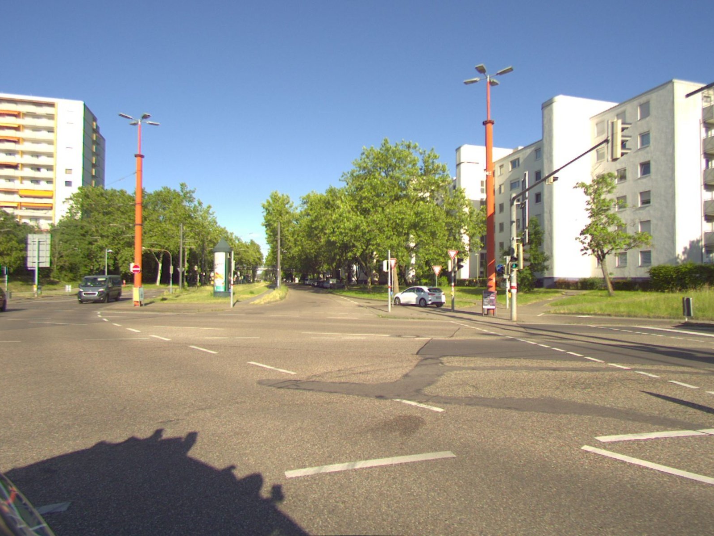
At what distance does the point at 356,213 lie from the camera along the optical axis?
54975 mm

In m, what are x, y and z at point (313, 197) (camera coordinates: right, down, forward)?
(-6.70, -10.48, 67.79)

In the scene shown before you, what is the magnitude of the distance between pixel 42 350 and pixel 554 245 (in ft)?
156

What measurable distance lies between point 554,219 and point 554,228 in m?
0.97

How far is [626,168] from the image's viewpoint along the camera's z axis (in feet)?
145

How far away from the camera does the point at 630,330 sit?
1684cm

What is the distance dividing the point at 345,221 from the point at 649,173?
95.1 feet

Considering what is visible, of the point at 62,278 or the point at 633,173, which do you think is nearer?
the point at 633,173

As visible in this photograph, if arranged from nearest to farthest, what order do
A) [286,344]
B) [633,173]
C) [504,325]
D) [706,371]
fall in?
[706,371] → [286,344] → [504,325] → [633,173]

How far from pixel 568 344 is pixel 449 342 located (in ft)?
10.3

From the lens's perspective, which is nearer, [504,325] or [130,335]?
[130,335]

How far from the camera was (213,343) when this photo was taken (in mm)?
12410

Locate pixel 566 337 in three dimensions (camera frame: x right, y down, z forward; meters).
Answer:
(6.62, 2.13, 14.08)

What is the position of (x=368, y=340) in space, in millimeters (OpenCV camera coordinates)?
(332, 2080, 13196)

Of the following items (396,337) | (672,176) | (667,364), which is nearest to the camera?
(667,364)

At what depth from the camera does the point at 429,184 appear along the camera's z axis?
1766 inches

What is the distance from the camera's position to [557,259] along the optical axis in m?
47.8

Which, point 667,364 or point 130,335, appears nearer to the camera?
point 667,364

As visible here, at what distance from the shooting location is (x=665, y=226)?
40224 mm

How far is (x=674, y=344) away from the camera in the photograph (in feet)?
39.9

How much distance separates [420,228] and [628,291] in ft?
60.3

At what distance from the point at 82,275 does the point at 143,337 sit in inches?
2984

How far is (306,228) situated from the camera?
194 feet
